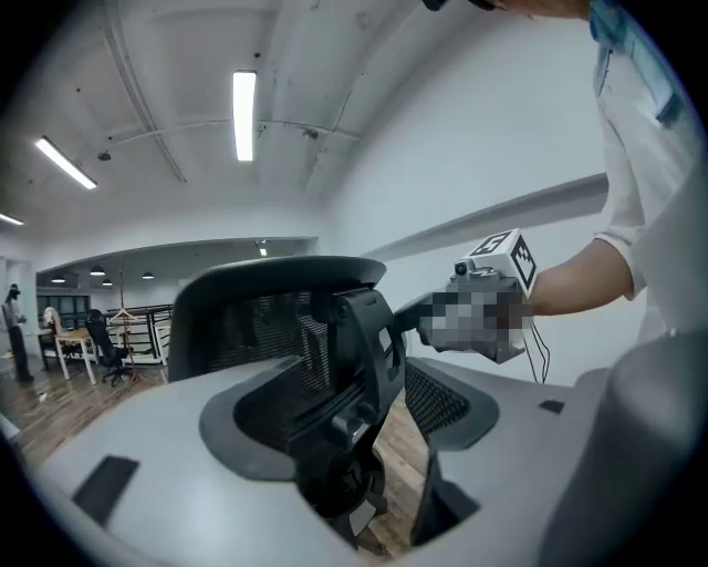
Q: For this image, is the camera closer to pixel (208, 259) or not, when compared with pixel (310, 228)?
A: No.
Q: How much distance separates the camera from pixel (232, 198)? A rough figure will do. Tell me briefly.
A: Its depth is about 8 ft.
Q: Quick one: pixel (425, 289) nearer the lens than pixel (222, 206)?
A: Yes.
